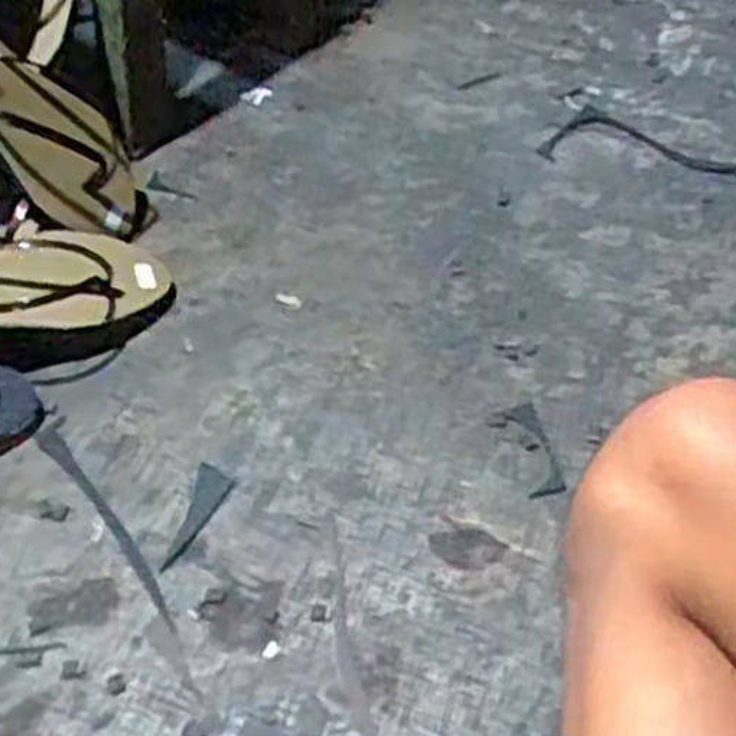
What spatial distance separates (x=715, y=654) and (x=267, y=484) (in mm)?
351

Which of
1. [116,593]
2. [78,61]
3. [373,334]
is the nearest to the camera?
[116,593]

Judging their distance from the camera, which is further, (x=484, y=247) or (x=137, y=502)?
(x=484, y=247)

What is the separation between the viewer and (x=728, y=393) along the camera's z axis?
1.476ft

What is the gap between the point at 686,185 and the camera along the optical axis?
87.9 centimetres

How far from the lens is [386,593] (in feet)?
2.166

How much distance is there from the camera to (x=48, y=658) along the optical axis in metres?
0.654

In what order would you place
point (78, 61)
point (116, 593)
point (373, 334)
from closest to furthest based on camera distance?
point (116, 593), point (373, 334), point (78, 61)

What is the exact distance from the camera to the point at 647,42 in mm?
1000

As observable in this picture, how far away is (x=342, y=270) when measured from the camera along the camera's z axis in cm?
85.2

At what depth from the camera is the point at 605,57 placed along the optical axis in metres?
0.997

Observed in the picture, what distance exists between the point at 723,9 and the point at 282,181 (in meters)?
0.470

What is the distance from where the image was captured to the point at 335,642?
642 millimetres

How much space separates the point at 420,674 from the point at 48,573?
24.4 centimetres

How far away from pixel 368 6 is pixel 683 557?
2.733 ft

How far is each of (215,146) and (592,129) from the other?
1.117 ft

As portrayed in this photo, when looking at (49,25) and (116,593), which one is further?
(49,25)

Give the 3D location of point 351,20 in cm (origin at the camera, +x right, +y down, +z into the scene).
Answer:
(-1.8, -36.5, 110.4)

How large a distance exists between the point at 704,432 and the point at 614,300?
0.379m

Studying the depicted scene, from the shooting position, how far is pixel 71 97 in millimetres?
844

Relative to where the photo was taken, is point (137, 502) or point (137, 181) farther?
point (137, 181)

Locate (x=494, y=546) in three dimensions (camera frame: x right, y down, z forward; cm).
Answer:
(7.8, 10.9, 67.7)

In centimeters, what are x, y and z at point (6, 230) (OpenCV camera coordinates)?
(-29.2, -11.1, 86.0)
